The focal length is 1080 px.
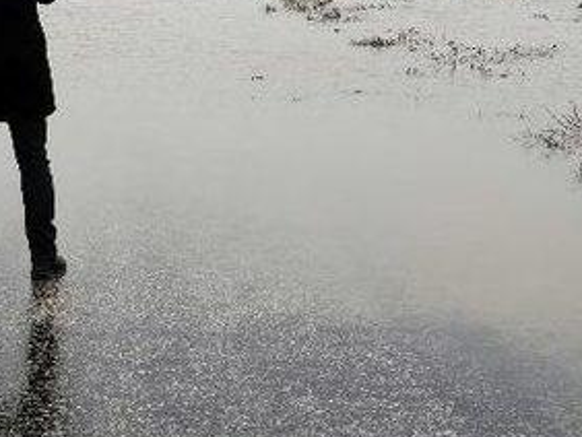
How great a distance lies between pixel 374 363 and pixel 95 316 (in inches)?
58.4

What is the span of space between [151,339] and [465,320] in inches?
64.3

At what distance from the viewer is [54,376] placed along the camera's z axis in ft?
15.8

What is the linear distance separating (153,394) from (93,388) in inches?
10.7

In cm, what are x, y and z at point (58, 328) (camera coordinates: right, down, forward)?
(-117, 55, 540)

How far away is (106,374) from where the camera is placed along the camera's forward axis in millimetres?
4869

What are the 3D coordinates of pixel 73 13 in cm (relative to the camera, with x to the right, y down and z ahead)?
(-456, -430, 2216)

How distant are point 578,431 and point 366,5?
2067cm

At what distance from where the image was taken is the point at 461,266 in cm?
662

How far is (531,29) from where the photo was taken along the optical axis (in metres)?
19.9

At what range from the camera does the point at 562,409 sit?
4.73m

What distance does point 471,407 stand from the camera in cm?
471

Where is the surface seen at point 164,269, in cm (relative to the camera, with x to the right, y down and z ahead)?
(-75, 30, 641)

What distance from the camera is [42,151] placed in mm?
6079

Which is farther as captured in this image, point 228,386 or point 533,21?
point 533,21

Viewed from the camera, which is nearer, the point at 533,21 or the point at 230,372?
the point at 230,372

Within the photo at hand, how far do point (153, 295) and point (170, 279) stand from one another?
0.97ft

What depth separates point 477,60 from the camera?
1594 cm

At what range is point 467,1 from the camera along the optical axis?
82.9 ft

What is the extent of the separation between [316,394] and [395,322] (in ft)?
3.44
